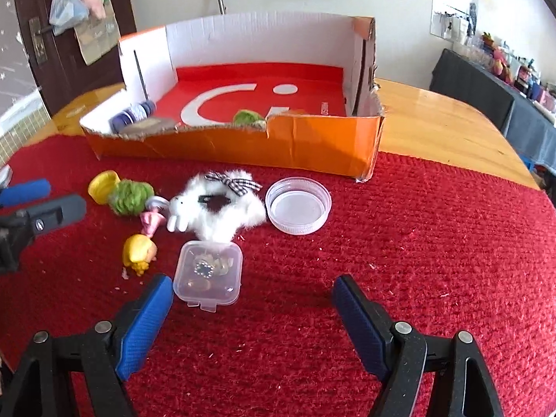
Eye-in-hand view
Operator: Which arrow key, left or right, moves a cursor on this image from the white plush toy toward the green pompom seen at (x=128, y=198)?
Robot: Left.
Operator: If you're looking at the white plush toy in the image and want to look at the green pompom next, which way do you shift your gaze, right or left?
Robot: Left.
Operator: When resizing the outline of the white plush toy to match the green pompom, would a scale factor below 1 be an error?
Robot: No.
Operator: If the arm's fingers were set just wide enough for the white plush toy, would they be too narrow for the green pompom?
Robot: No.
